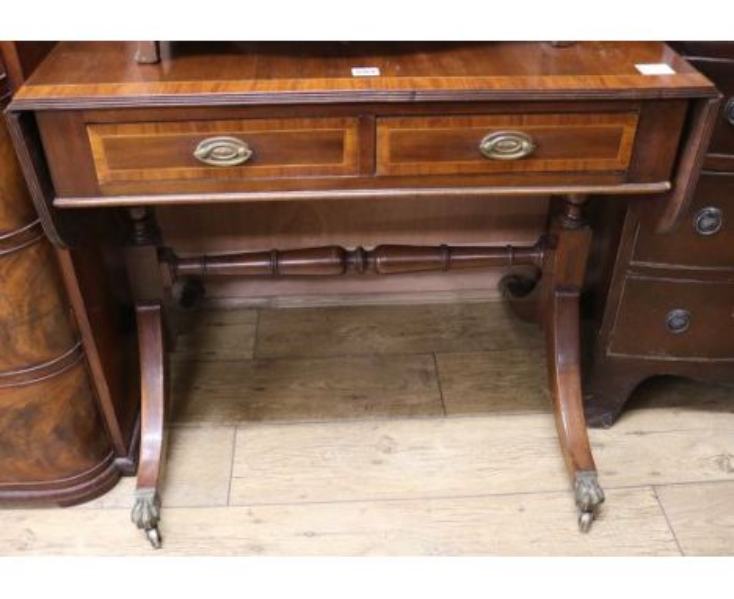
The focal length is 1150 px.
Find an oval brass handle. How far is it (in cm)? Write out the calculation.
Position in the image: (223, 151)
Endpoints: (195, 151), (251, 152)
Size in the image = sqrt((251 - 195)**2 + (152 - 151)**2) = 56 px
Real size ~ 7.3 cm
Distance from the camera = focal length * real size / size in the image = 1150 * 7.3 / 56 = 149.9 cm
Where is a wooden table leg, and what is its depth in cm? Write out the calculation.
Position in the image: (568, 353)
Endpoints: (565, 199), (581, 529)
Size in the image = sqrt((581 - 565)**2 + (529 - 199)**2) = 330 px
Real size ~ 54.2 cm
Distance from the camera = focal length * real size / size in the image = 1150 * 54.2 / 330 = 188.9 cm
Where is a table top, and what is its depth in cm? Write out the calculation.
Position in the image: (347, 85)
Endpoints: (18, 94), (695, 71)
Size in the image = sqrt((695 - 18)**2 + (94 - 71)**2) = 677 px
Real size ~ 88.2 cm
Distance from the camera = focal length * real size / size in the image = 1150 * 88.2 / 677 = 149.8 cm
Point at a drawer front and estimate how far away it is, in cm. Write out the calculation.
Position in the image: (225, 149)
Endpoints: (93, 152), (356, 146)
Size in the image = sqrt((356 - 93)**2 + (152 - 146)**2) = 263 px
Real size ~ 34.2 cm
Distance from the camera = focal length * real size / size in the image = 1150 * 34.2 / 263 = 149.5 cm
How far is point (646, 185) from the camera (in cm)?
155.1
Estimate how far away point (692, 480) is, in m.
1.914
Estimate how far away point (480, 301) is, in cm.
235.2
